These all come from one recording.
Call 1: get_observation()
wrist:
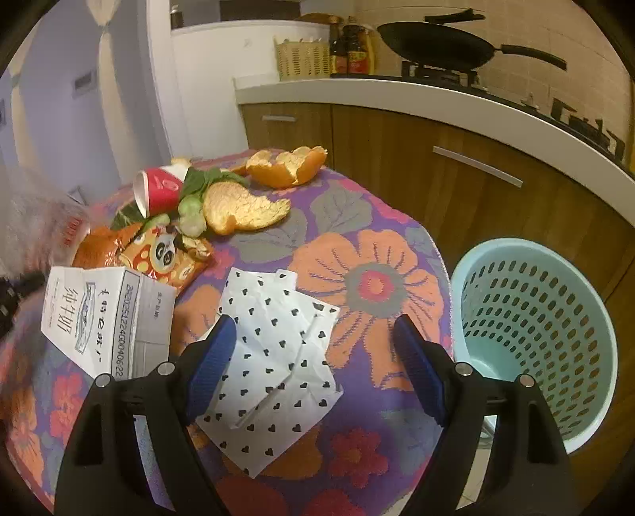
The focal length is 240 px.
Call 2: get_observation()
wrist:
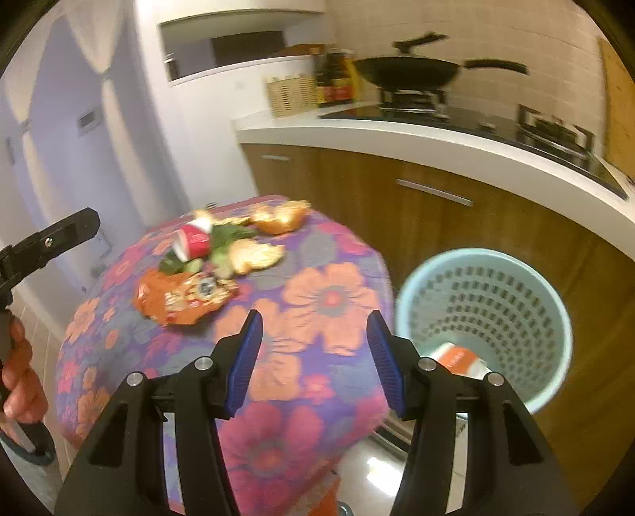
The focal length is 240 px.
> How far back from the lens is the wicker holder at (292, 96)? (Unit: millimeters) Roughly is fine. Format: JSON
{"estimate_mm": 737}
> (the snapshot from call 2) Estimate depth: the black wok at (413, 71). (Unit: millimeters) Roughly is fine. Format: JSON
{"estimate_mm": 426}
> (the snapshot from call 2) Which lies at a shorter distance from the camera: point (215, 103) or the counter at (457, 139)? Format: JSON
{"estimate": "counter at (457, 139)"}
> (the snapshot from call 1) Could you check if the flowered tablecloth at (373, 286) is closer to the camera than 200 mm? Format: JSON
{"estimate": true}
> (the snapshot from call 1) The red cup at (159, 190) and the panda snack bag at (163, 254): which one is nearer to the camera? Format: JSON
{"estimate": "panda snack bag"}
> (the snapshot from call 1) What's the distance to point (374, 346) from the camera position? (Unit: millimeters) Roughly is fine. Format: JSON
{"estimate_mm": 114}
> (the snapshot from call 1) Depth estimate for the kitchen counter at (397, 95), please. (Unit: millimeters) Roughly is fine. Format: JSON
{"estimate_mm": 293}
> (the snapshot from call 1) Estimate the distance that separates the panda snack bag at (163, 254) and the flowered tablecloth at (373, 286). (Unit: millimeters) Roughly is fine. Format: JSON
{"estimate_mm": 154}
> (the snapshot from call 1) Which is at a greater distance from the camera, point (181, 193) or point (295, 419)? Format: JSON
{"estimate": "point (181, 193)"}
